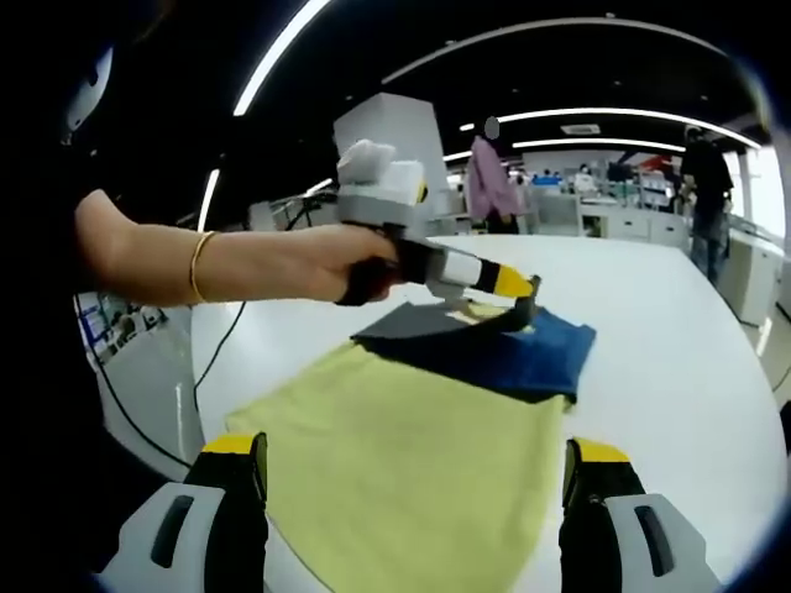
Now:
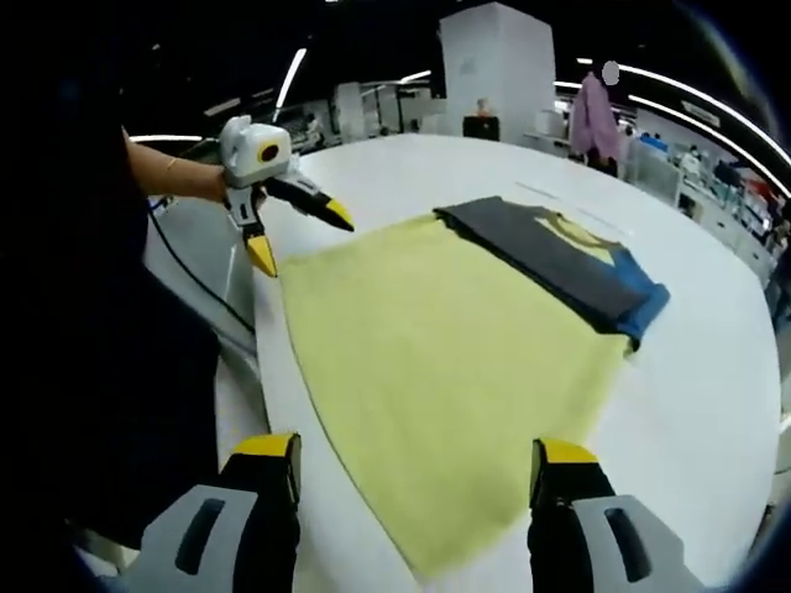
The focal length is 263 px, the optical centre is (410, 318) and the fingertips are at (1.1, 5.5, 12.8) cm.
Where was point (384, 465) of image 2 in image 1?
[368, 584]
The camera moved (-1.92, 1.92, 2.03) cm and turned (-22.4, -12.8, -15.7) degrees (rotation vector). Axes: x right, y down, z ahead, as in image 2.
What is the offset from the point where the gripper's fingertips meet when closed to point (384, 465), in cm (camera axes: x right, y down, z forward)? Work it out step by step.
In image 1: (368, 584)
Lens distortion: too large to triangulate
Estimated depth ~ 14.0 cm
Right of the camera ~ -1.6 cm
Down from the camera ~ 8.8 cm
Offset = (right, down, depth) - fingertips = (-1.6, 8.8, 14.0) - (1.1, 5.5, 12.8) = (-2.7, 3.3, 1.2) cm
Between the fingers? no
